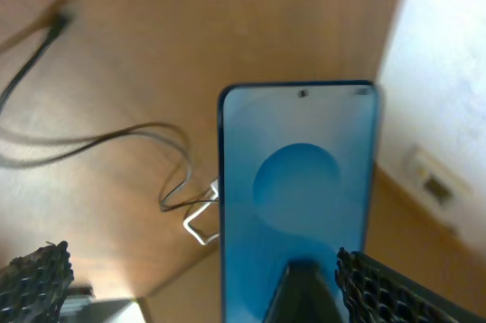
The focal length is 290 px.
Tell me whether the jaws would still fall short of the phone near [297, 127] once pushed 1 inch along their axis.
Yes
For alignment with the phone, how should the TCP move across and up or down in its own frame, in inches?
1.6 inches right, 1.1 inches up
